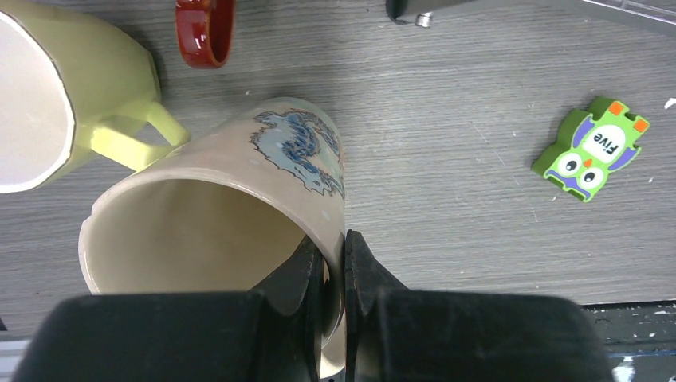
For a 4 cm opening, is the green owl packet narrow enough? Write 1 for yes and 0 for no.
0
Given the dark red mug near (x=205, y=16) and the green owl packet, return the one closer to the camera.
The dark red mug.
Please compute the straight-line distance between the dark red mug near (x=205, y=16) and the green owl packet near (x=595, y=149). In cm, please. Round it.
27 cm.
